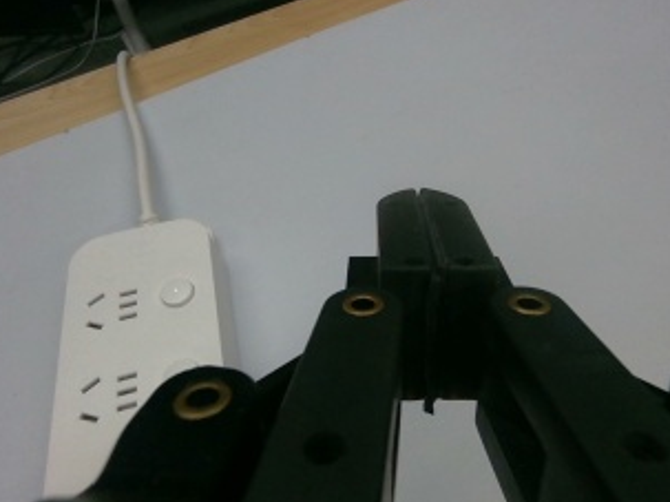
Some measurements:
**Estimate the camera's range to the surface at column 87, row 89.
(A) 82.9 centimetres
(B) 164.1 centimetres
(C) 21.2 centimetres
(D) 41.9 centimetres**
D

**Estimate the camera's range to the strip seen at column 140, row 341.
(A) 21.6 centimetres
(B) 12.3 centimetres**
A

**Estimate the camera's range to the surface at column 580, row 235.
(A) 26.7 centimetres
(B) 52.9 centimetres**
A

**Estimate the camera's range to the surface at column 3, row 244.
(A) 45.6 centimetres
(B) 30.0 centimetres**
B

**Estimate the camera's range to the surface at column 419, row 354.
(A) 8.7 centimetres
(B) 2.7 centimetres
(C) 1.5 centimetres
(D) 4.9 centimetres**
A

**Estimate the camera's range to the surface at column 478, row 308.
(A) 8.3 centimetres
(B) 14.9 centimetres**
A

